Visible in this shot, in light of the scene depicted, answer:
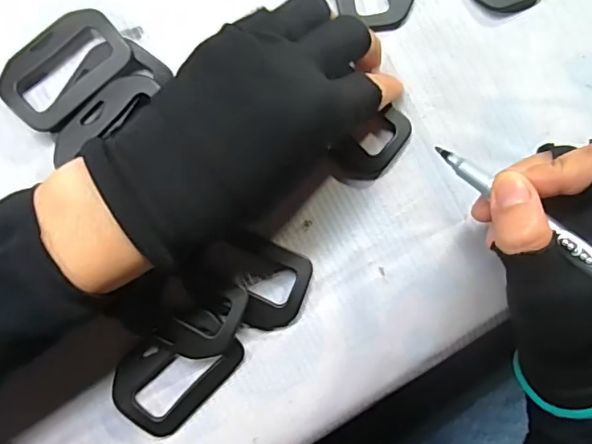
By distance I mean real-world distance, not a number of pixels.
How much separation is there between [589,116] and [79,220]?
0.831 feet

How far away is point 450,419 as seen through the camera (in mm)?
425

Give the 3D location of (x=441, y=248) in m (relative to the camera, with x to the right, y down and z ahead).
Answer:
(0.077, 0.014, 0.268)

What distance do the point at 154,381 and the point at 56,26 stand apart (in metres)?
0.180

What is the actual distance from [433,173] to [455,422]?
25.0 centimetres

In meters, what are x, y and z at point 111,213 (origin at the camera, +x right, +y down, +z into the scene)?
(-0.066, -0.003, 0.197)

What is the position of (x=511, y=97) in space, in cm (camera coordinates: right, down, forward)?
(11.6, -6.7, 26.4)

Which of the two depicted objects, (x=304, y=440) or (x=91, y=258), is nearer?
(x=91, y=258)

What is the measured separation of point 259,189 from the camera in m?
0.202

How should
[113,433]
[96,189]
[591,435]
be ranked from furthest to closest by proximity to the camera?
[113,433] > [591,435] > [96,189]

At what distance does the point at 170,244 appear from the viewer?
20.4 centimetres

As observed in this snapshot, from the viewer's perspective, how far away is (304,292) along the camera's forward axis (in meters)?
0.265

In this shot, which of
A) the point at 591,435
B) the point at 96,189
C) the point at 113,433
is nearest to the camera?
the point at 96,189

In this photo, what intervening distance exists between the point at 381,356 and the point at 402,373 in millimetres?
16

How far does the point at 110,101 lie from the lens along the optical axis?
0.840 feet

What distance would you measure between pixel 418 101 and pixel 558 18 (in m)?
0.091

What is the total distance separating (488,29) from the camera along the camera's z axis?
0.262 meters

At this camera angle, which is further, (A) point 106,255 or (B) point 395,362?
(B) point 395,362

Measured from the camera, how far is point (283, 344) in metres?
0.271

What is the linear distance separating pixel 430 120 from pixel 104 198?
6.34 inches

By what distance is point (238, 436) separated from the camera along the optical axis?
0.892ft

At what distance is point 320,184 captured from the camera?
10.55 inches

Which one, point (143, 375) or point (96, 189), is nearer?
point (96, 189)
